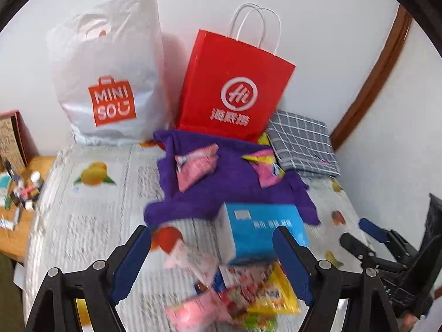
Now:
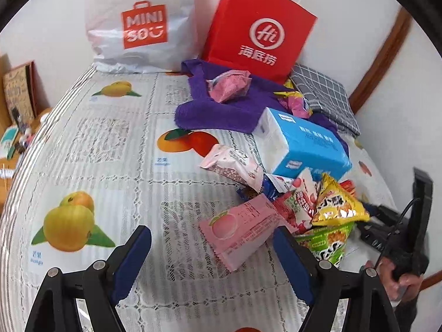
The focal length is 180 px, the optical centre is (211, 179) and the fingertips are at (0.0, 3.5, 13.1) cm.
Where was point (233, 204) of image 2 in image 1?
[190, 295]
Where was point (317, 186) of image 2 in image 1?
[265, 273]
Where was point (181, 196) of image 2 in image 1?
[152, 290]
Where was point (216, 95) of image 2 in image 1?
[183, 179]
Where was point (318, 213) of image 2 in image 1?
[256, 302]
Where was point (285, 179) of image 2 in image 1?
[236, 270]
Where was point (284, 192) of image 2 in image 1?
[230, 287]
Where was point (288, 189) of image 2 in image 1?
[234, 283]
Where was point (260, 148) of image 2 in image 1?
[219, 237]
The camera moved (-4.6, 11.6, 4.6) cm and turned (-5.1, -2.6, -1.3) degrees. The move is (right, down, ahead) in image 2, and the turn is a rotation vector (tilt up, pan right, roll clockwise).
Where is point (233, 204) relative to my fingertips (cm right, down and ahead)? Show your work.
Same point in image 1: (190, 295)
Lens distortion: too large to triangulate
Depth by eye ≈ 18.8 cm
Right of the camera = (x − centre x) × depth / focal length = (233 − 211) × 18.8 / 180 = 2.3 cm
Down from the camera = (y − centre y) × depth / focal length = (204 − 179) × 18.8 / 180 = 2.6 cm
From the fingertips = (right, down, depth) − fingertips = (2.3, 2.6, 18.8) − (0.0, 3.5, 13.1) = (2.3, -0.9, 5.7) cm
Would the fingertips close on that exact spot? no
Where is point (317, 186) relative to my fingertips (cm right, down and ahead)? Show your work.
Same point in image 1: (265, 273)
Lens distortion: too large to triangulate
Depth by eye ≈ 19.4 cm
Right of the camera ≈ 13.0 cm
Down from the camera ≈ 0.9 cm
From the fingertips = (right, down, depth) − fingertips = (13.0, 0.9, 19.4) − (0.0, 3.5, 13.1) = (13.0, -2.6, 6.3) cm
Would the fingertips close on that exact spot? no
